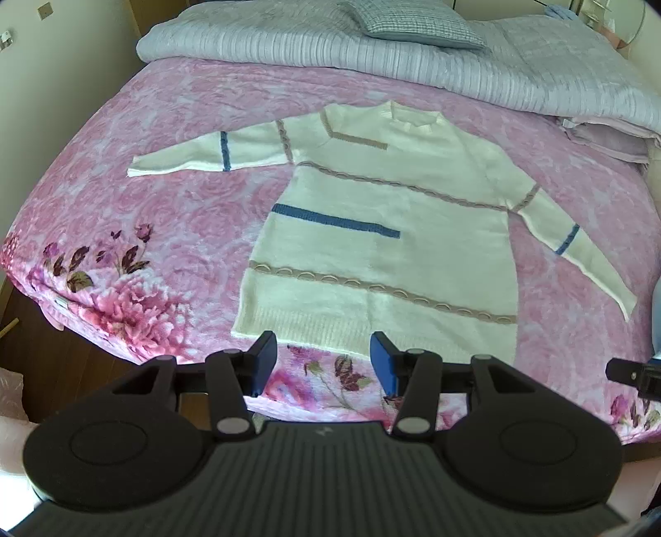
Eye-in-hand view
1. If you measured from the camera, how much farther would the spot at pixel column 83, row 135 be than the spot at pixel column 341, row 328? (in mm) Return JSON.
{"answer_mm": 268}
2. The spot at pixel column 140, row 103 — depth? (in mm) Return JSON.
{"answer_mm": 776}
3. Range to the spot at pixel column 280, row 160? (in mm) Return JSON.
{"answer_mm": 620}
4. Which lies at the greater depth: the spot at pixel column 416, row 48 or the spot at pixel column 289, row 245? Return JSON.
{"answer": "spot at pixel column 416, row 48"}
5. Not the pixel distance, the real one: how far is the spot at pixel column 416, row 48 from the spot at pixel column 453, row 65? (in mm) Return JSON.
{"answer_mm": 116}
